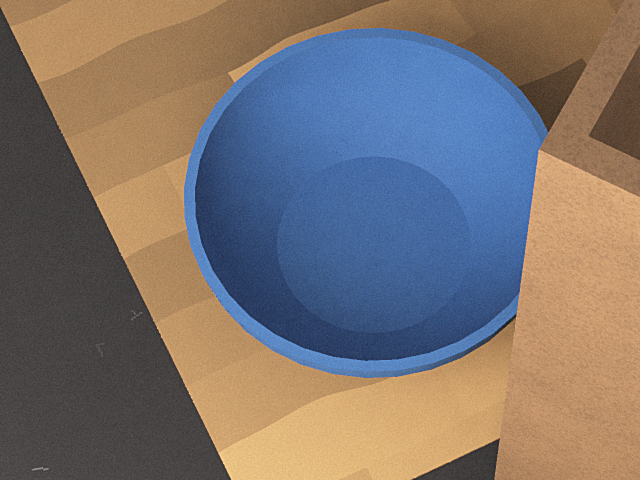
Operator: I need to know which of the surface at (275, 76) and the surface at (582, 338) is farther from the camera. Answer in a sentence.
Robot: Between the surface at (275, 76) and the surface at (582, 338), the more distant from the lens is the surface at (275, 76).
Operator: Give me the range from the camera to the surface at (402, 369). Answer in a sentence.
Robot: The surface at (402, 369) lies at roughly 626 millimetres from the camera.
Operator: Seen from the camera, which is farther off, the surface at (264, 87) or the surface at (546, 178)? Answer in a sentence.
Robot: As for the surface at (264, 87) and the surface at (546, 178), the farther away is the surface at (264, 87).
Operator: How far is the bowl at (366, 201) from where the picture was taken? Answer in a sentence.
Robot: Relative to the camera, the bowl at (366, 201) sits at a depth of 682 millimetres.
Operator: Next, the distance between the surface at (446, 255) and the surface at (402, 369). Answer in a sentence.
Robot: The distance of the surface at (446, 255) from the surface at (402, 369) is about 58 millimetres.
